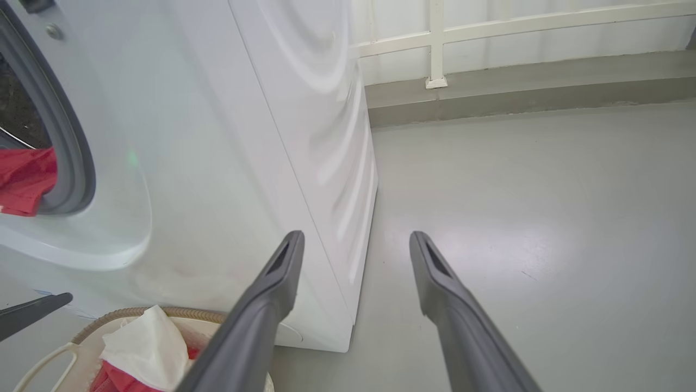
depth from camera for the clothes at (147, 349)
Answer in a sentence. Relative to the camera, the clothes at (147, 349) sit at a depth of 332 millimeters.
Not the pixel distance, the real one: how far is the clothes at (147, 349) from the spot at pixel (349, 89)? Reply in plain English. Straight-line distance, the clothes at (147, 349) to the spot at pixel (349, 89): 457 millimeters.
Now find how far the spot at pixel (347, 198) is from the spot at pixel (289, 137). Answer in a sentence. The vector from the spot at pixel (289, 137) to the spot at pixel (347, 198) has a length of 183 millimeters.
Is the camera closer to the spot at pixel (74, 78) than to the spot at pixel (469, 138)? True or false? True
